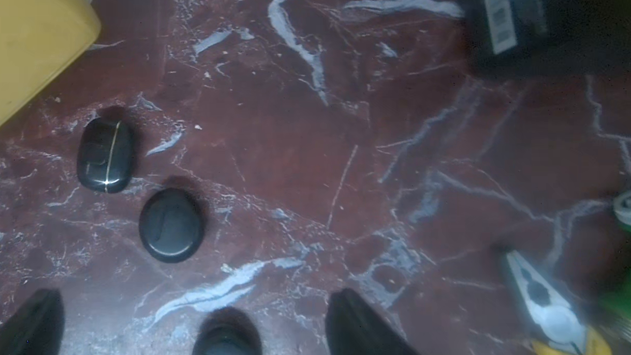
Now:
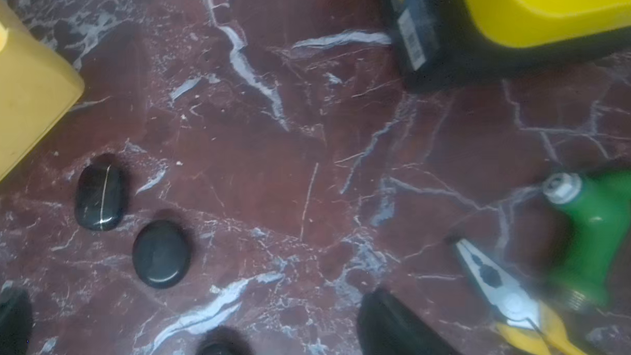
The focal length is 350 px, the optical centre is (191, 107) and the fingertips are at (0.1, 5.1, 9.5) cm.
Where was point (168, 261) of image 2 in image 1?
[179, 233]
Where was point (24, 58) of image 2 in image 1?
out of view
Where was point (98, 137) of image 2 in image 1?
[107, 86]
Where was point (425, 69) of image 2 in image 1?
[512, 53]
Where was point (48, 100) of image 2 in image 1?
[54, 41]
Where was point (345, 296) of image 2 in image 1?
[369, 292]
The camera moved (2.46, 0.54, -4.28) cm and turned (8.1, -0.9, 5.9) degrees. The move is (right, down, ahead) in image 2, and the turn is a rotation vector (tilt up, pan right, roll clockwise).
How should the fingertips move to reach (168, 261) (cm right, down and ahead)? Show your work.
In image 1: (179, 233)
Lens distortion: small
Without the rotation = (179, 233) rotated by (-8.1, 0.9, -5.9) degrees = (200, 293)
Parallax in x = 200 - 168 = 32 px
Pixels from centre = 200 - 191 = 9 px
Depth = (focal length * move right - pixels from centre * move ahead) / parallax = (350 * 2.46 - 9 * (-4.28)) / 32 = (861 - (-38.52)) / 32 = 899.52 / 32 = 28.1 cm
Right of the camera ≈ -1.8 cm
Down from the camera ≈ 11.5 cm
Offset = (right, down, depth) - fingertips = (-1.8, 11.5, 28.1) - (0.1, 5.1, 9.5) = (-1.9, 6.4, 18.6) cm
Between the fingers? no
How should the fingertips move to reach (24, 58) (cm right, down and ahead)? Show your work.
In image 1: out of view, so can't triangulate
Depth ≈ 18.8 cm
Right of the camera ≈ -9.0 cm
Down from the camera ≈ -2.4 cm
Offset = (right, down, depth) - fingertips = (-9.0, -2.4, 18.8) - (0.1, 5.1, 9.5) = (-9.1, -7.5, 9.3) cm
Between the fingers? no
